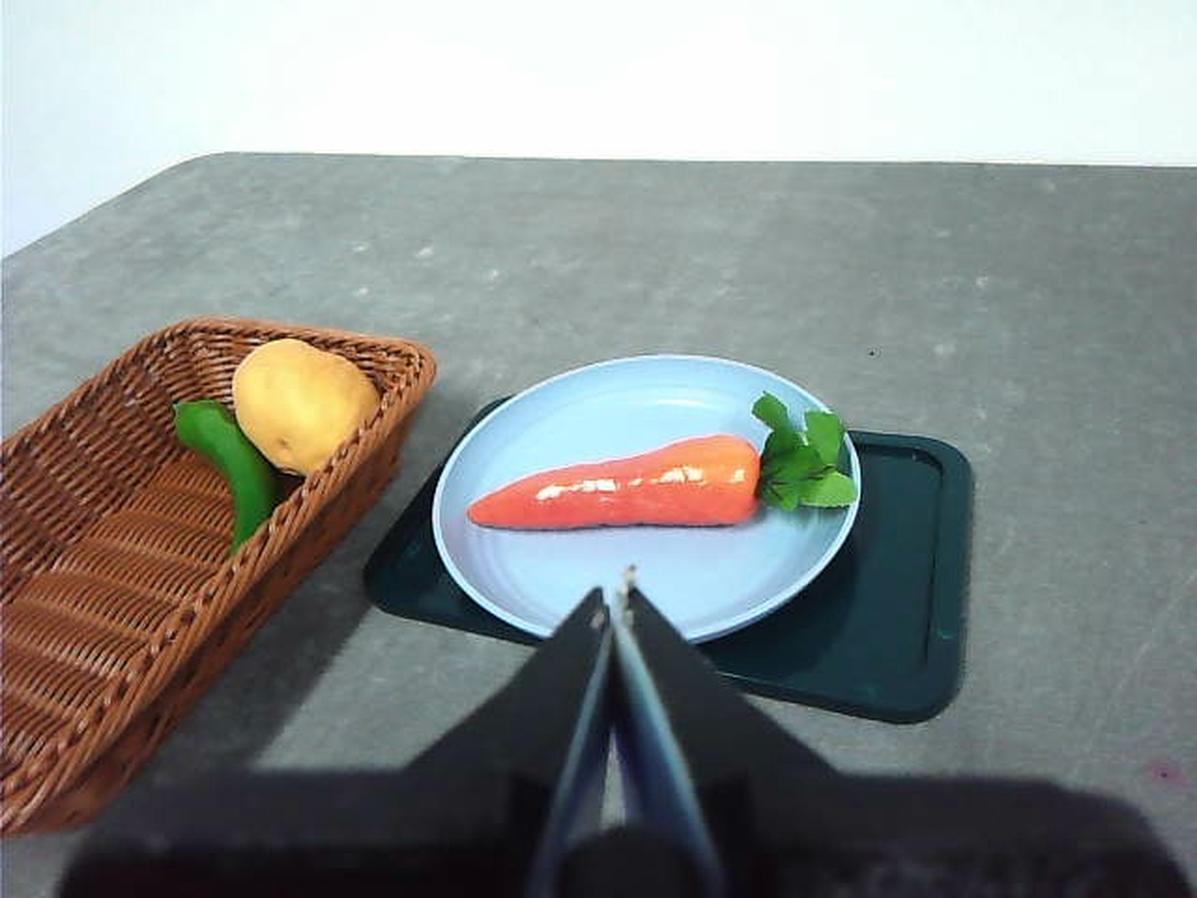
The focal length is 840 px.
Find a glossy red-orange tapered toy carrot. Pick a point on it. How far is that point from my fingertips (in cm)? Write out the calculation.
Where the fingertips would meet: at (620, 648), depth ≈ 12.3 cm
Glossy red-orange tapered toy carrot: at (696, 481), depth ≈ 37.3 cm
Forward = object depth - fingertip depth = 37.3 - 12.3 = 25.0 cm
Right of the fingertips ≈ 3.6 cm
Down from the fingertips ≈ -1.4 cm
Distance = sqrt(forward^2 + right^2 + down^2) = sqrt(25.0^2 + 3.6^2 + (-1.4)^2) = 25.3 cm
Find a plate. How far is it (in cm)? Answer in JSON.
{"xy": [713, 579], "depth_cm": 37.2}
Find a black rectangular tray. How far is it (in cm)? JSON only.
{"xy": [870, 640], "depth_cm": 34.1}
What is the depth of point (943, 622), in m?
0.340
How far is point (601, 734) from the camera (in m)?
0.107
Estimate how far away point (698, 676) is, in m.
0.098
